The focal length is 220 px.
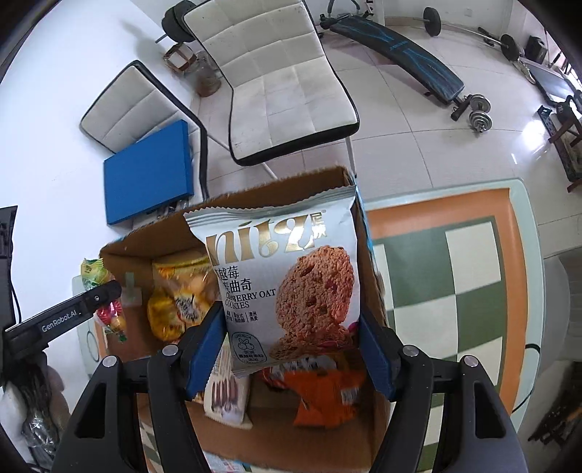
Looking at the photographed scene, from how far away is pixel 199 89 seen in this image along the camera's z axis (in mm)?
1261

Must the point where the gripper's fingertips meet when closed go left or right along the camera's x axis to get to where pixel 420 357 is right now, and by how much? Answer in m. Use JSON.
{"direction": "right", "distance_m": 0.048}

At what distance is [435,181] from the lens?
0.821m

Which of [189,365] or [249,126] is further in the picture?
[249,126]

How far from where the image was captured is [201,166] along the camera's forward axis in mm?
704

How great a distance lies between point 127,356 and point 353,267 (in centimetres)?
32.9

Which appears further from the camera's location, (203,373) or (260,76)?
(260,76)

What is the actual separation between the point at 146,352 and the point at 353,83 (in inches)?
55.99

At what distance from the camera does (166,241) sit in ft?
0.802

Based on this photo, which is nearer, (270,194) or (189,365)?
(189,365)

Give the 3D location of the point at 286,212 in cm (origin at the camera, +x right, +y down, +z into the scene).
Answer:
(-0.1, -1.6, 10.4)

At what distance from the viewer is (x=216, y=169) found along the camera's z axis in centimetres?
112.8

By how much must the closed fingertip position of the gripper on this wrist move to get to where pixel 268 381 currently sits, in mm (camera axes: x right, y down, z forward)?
(-23, 111, 85)

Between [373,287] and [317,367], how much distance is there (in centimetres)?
9.3

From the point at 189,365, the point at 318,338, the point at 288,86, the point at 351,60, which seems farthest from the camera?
the point at 351,60

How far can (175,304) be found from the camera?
23.8cm

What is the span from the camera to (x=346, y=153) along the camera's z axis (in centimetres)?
95.4

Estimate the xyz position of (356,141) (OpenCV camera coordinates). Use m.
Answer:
(0.323, -0.497, 0.946)

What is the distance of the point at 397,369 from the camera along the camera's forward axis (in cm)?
6.3

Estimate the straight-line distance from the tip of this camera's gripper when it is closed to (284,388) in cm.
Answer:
14.5

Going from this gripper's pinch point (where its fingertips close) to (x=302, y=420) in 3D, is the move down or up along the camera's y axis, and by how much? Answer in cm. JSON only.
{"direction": "down", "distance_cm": 14.9}

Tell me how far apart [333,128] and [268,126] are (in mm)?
203

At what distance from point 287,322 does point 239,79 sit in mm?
908

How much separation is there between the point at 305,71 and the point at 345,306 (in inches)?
33.34

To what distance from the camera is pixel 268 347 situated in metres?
0.102

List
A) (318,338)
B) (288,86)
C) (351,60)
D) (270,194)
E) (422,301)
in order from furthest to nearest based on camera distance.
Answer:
1. (351,60)
2. (288,86)
3. (422,301)
4. (270,194)
5. (318,338)

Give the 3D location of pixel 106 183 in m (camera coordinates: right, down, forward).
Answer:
(-0.714, -0.246, 0.640)
